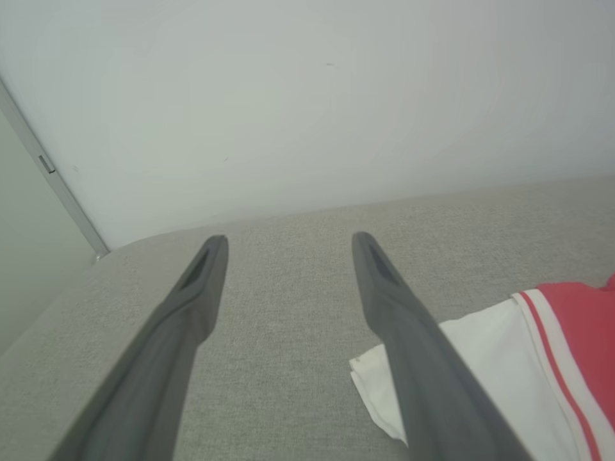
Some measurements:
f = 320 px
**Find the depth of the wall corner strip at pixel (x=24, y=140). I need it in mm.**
~544 mm

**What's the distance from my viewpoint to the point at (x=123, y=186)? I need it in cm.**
~61.6 cm

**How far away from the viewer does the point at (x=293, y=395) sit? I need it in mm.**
~203 mm

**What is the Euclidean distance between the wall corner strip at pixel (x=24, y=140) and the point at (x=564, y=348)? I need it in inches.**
~31.5 in

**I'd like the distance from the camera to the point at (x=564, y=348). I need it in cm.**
~18.8 cm

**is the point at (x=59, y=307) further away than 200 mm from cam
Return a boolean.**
true

